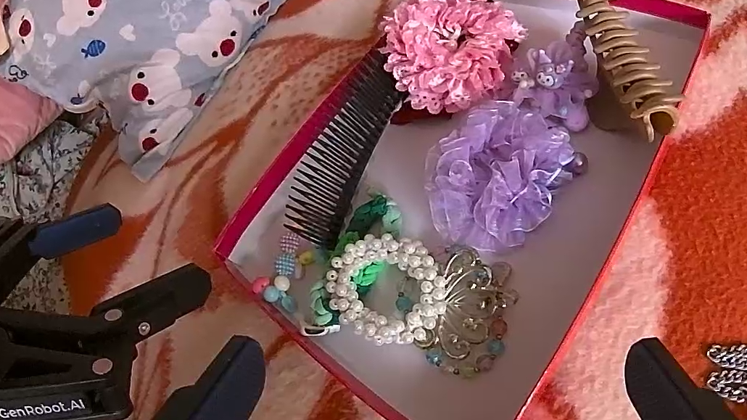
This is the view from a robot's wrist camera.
**Question:** Is it wrong to say the purple scrunchie isn't to the right of the black comb?
1: yes
2: no
**Answer:** 1

**Question:** If you numbered the purple scrunchie and the black comb from right to left, which would get number 1: the black comb or the purple scrunchie?
1: the purple scrunchie
2: the black comb
**Answer:** 1

